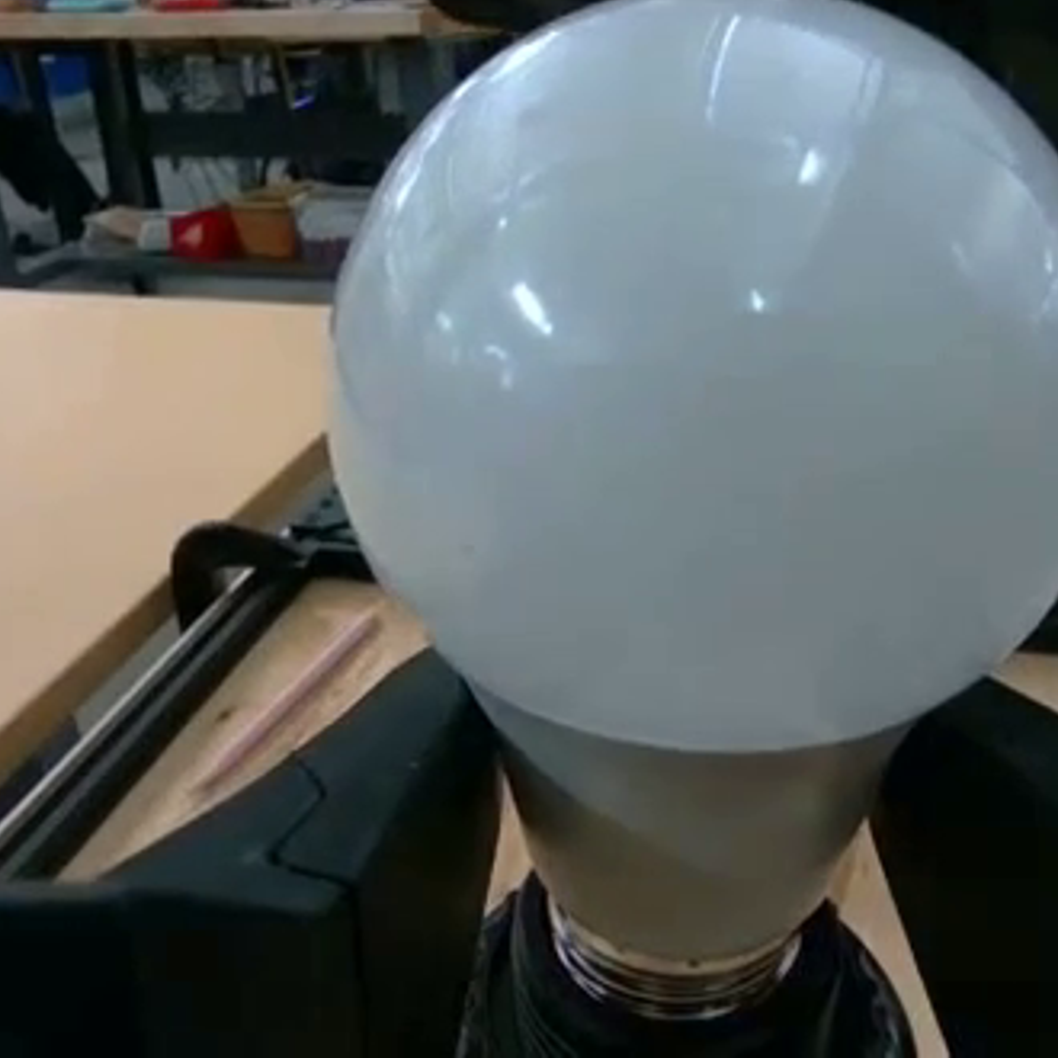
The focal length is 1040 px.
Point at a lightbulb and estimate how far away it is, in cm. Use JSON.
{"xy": [722, 386], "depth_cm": 6.3}
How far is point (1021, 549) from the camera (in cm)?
6.9
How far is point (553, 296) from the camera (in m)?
0.06
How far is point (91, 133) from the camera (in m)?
2.80
